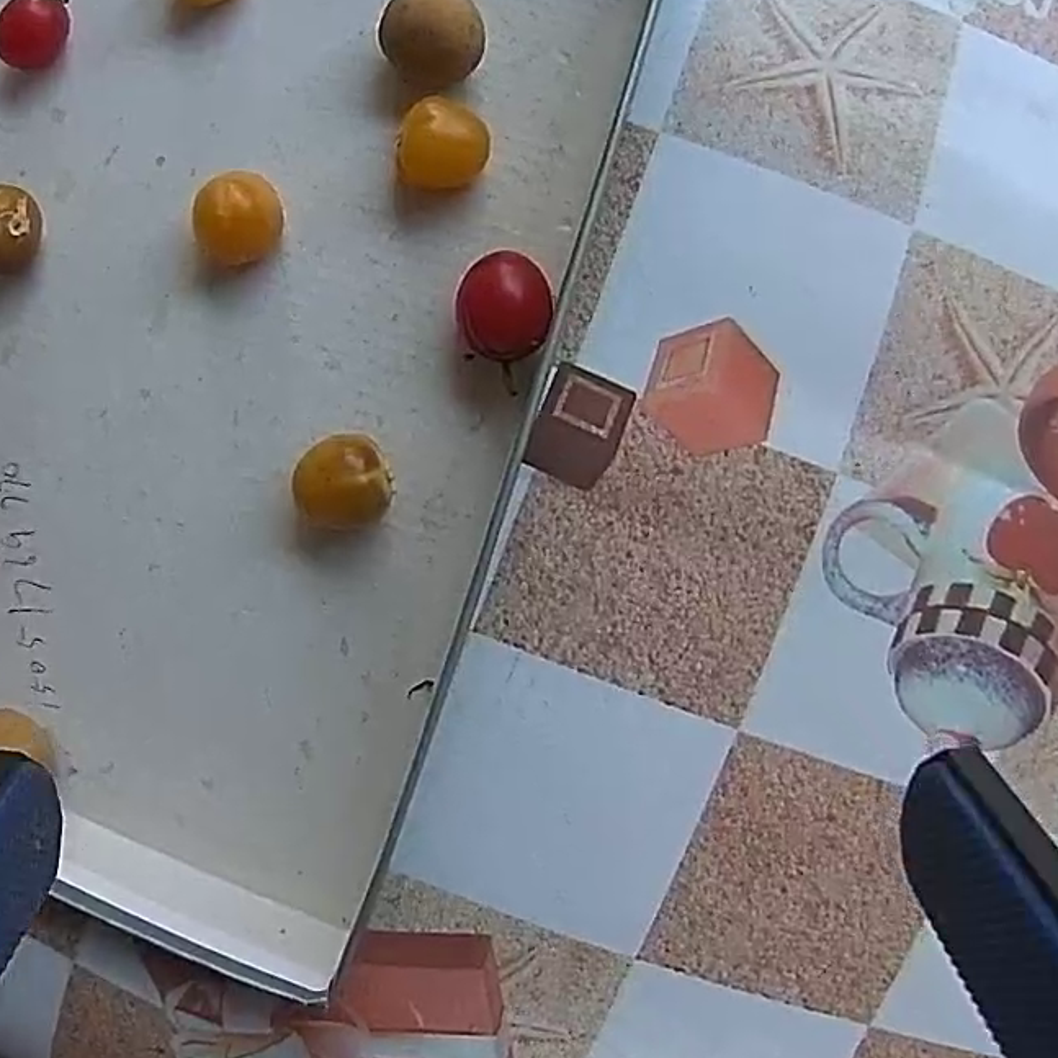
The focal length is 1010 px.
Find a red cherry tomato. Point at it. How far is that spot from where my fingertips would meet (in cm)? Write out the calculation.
Where the fingertips would meet: pixel (485, 751), depth ≈ 12.9 cm
Red cherry tomato: pixel (506, 306), depth ≈ 21.0 cm
Ahead = object depth - fingertip depth = 21.0 - 12.9 = 8.1 cm
Right of the fingertips ≈ 0.5 cm
Down from the fingertips ≈ -7.2 cm
Straight-line distance = √(ahead² + right² + down²) = √(8.1² + 0.5² + (-7.2)²) = 10.8 cm
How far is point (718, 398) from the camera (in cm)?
22.6
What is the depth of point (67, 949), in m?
0.23
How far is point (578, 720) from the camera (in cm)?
22.6
